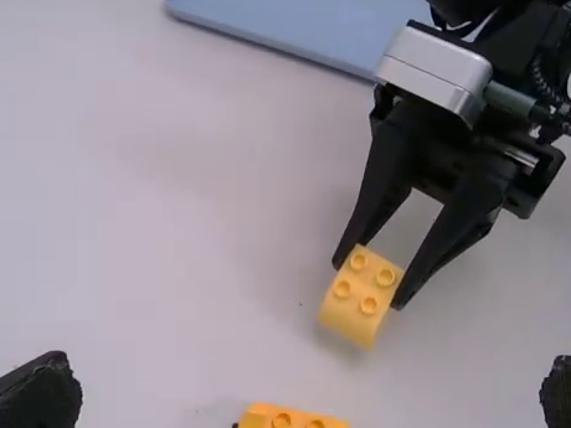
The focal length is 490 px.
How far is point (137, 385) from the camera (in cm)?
24.4
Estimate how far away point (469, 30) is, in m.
0.270
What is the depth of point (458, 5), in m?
0.265
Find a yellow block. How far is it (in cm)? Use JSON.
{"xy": [358, 300], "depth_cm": 24.3}
